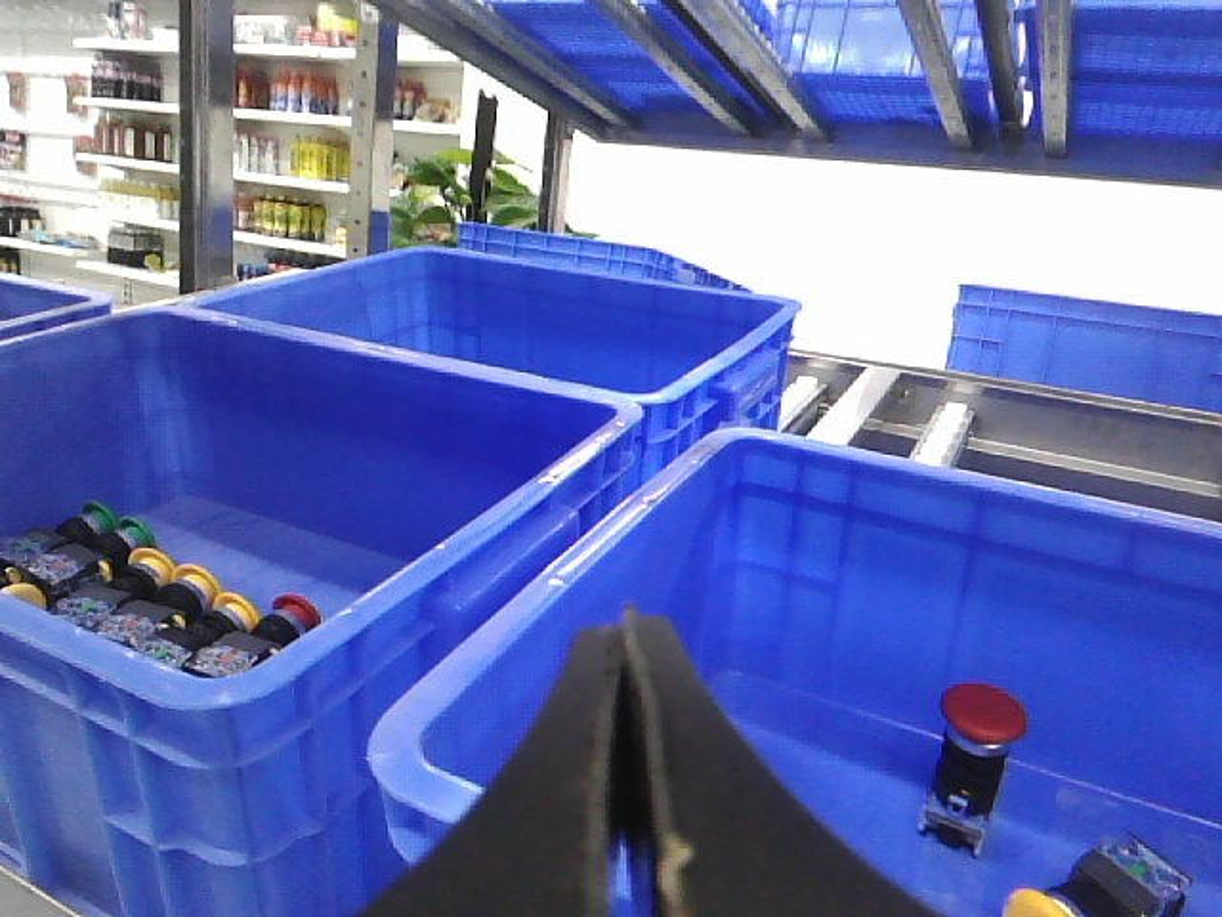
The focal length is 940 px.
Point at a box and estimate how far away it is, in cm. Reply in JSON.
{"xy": [455, 314], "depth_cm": 99.7}
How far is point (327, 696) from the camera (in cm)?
33.8
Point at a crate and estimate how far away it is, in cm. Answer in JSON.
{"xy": [396, 488], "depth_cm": 66.7}
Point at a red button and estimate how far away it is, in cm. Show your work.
Position in the image: (986, 715)
Endpoints: (944, 714), (1026, 714)
Apparent size = 1026 - 944 = 82 px
Real size ≈ 3.8 cm
Depth = focal length × real size / apparent size = 940 × 3.8 / 82 = 43.6 cm
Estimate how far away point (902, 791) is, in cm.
49.9
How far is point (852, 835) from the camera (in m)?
0.469
